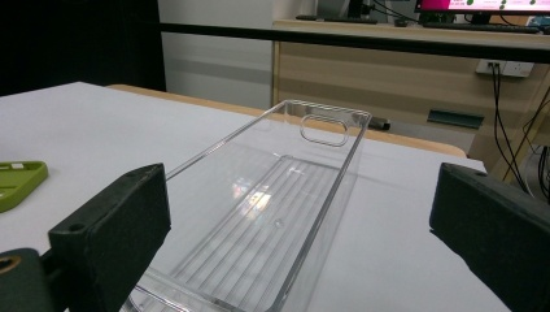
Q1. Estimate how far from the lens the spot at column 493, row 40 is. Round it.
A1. 1.06 metres.

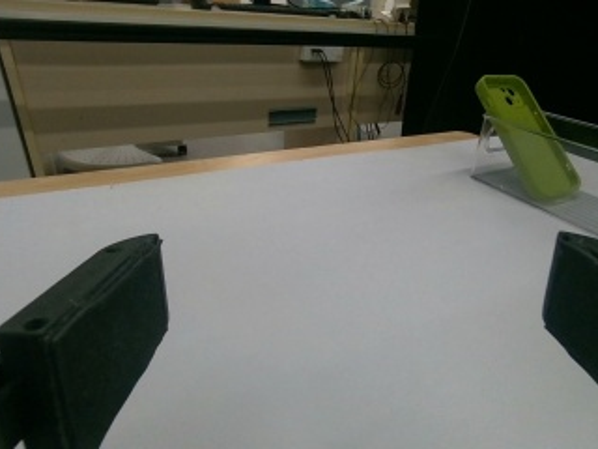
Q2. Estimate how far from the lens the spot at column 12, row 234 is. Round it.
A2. 0.31 metres.

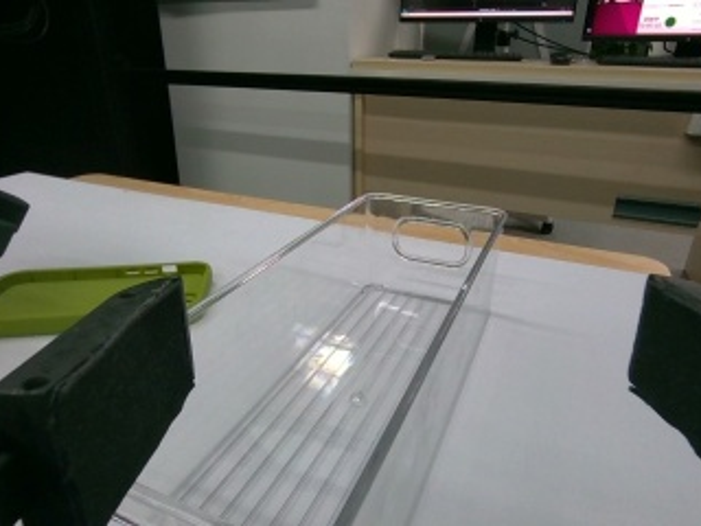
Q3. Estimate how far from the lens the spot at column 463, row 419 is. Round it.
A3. 0.24 metres.

